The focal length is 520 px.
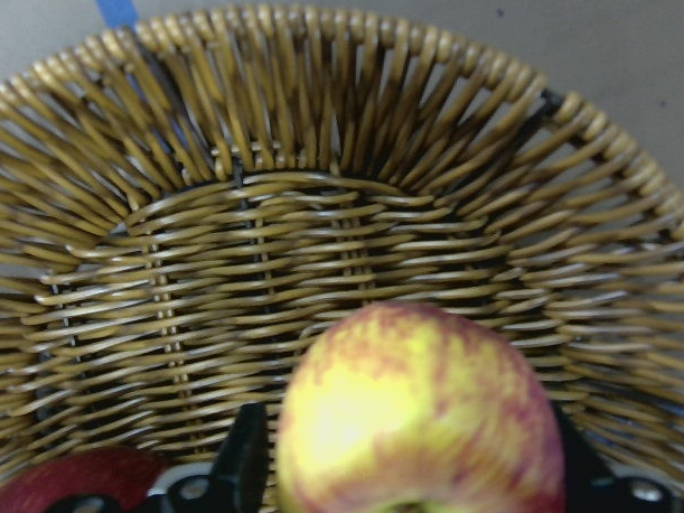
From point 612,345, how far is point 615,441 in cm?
3.6

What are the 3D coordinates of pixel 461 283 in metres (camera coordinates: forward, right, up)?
(0.171, 0.039, -0.009)

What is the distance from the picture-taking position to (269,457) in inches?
5.29

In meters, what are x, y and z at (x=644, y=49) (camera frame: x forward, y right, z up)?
(0.157, 0.092, 0.063)

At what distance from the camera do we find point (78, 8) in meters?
0.160

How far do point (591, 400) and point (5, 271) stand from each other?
19.8 cm

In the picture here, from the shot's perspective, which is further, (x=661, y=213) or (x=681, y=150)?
(x=681, y=150)

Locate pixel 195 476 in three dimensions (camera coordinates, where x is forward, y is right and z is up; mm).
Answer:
(109, -30, -46)

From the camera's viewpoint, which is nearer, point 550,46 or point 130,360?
point 550,46

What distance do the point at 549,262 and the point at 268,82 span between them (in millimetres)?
97

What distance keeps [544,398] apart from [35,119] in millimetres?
144

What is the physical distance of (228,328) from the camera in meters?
0.180

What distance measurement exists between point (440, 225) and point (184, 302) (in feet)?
0.291

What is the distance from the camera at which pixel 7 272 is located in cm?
17.3

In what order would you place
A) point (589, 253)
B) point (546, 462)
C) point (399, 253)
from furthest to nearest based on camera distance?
point (399, 253) → point (589, 253) → point (546, 462)

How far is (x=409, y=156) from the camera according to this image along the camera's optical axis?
0.502 feet

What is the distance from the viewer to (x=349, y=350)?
11.4 cm

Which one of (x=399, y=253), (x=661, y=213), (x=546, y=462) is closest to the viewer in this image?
(x=546, y=462)

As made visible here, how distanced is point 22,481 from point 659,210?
0.191 metres

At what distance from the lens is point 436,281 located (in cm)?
17.0

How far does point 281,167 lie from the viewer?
0.541ft

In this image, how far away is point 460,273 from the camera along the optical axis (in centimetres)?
16.8

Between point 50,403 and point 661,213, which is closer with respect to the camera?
point 661,213
